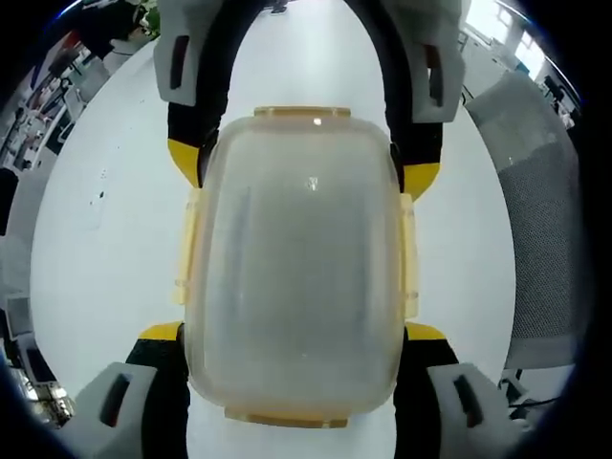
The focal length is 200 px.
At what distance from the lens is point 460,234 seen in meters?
0.158

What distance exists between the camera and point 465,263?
14.9cm

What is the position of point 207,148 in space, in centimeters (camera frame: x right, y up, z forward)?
(-5.3, 4.6, 10.0)

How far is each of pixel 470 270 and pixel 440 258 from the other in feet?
0.151

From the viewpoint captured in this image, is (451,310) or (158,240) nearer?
(451,310)

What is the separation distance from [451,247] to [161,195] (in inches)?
11.83

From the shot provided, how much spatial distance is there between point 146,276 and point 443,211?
302mm

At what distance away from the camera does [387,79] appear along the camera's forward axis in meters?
0.062

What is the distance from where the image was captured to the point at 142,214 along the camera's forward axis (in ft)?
0.571

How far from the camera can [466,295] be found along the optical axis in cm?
14.0

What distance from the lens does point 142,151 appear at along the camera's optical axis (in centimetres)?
20.1

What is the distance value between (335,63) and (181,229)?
317mm

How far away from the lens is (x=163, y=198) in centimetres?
17.8

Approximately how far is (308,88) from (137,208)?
0.837 feet

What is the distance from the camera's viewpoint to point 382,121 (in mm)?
195

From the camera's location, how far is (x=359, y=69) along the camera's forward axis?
23.1 cm

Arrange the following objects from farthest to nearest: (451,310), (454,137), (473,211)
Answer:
1. (454,137)
2. (473,211)
3. (451,310)

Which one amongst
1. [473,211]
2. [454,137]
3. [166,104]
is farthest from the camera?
[166,104]

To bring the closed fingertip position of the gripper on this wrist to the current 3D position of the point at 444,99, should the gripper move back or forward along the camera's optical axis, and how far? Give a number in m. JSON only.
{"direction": "back", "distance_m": 0.071}

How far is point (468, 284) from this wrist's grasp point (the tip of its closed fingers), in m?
0.168

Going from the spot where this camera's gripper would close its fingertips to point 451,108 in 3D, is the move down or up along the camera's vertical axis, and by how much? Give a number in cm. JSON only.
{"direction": "up", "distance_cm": 10.1}

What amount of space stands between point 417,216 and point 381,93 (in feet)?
0.586

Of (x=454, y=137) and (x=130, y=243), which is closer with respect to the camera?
(x=130, y=243)

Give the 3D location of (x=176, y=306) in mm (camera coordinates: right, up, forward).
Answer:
(-111, -68, 148)

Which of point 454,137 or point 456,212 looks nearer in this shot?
point 456,212

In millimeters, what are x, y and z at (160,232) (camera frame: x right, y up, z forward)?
(-139, -2, 167)

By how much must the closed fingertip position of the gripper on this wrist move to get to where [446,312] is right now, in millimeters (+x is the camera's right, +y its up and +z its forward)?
(134, -24, 13)
